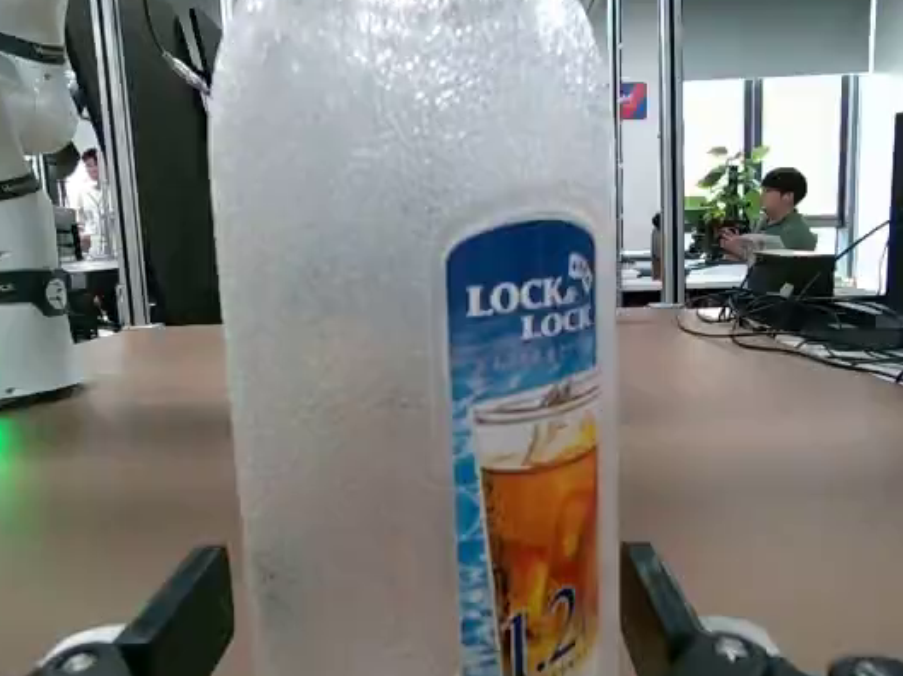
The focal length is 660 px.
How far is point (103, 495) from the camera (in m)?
0.46
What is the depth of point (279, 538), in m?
0.13
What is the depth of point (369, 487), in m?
0.12
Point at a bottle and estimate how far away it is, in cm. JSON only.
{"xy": [415, 135], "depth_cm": 11.3}
